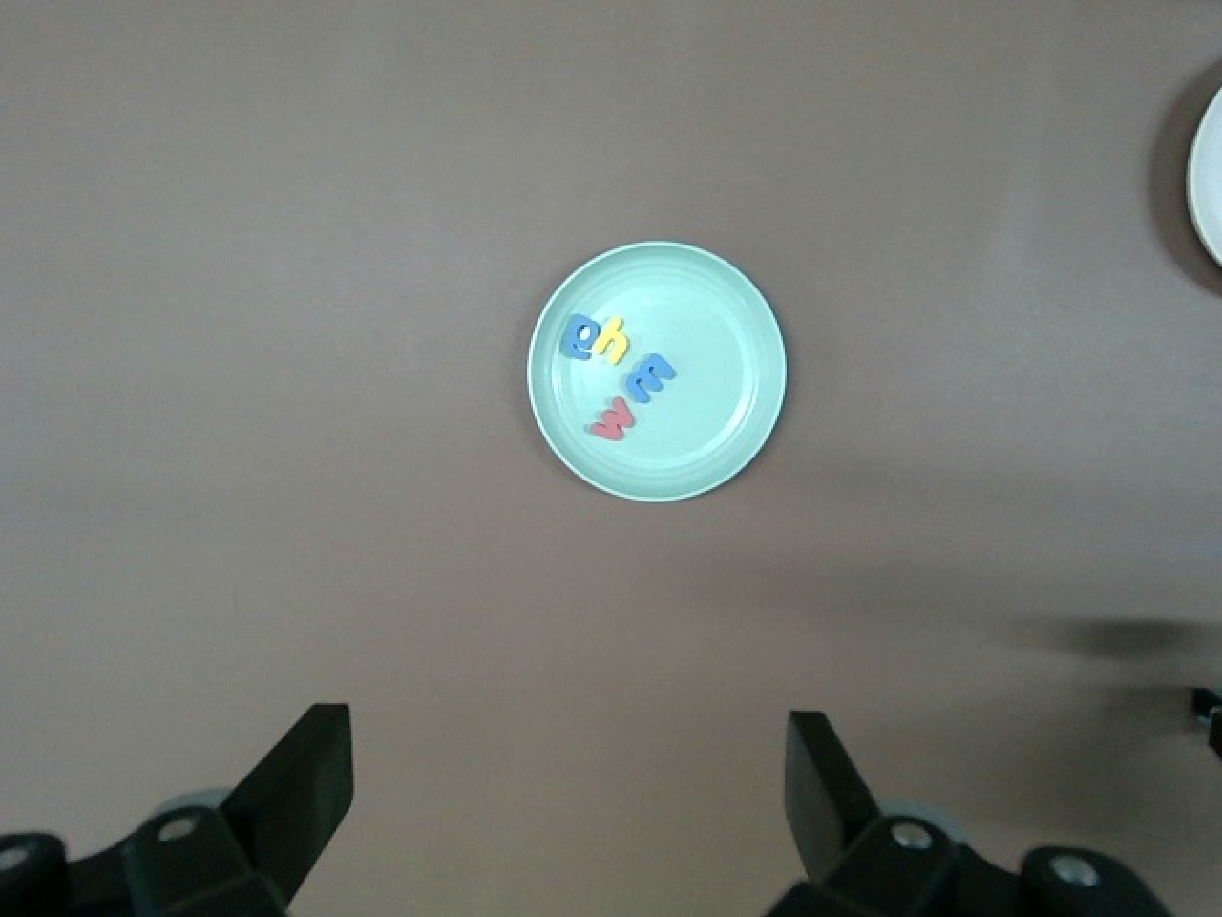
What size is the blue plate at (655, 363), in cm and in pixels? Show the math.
Physical size ≈ 19.9 cm
Edge pixels: (566, 463), (748, 280)
Size in pixels = √((748 - 566)² + (463 - 280)²) = 258 px
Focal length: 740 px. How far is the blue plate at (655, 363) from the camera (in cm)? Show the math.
Distance from the camera = focal length × physical size / size in pixels = 740 × 19.9 / 258 = 57.1 cm
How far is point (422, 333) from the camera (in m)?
0.600
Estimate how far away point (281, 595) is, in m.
0.635
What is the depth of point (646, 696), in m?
0.634
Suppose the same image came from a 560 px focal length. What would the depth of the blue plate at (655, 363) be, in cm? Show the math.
Distance from the camera = focal length × physical size / size in pixels = 560 × 19.9 / 258 = 43.2 cm
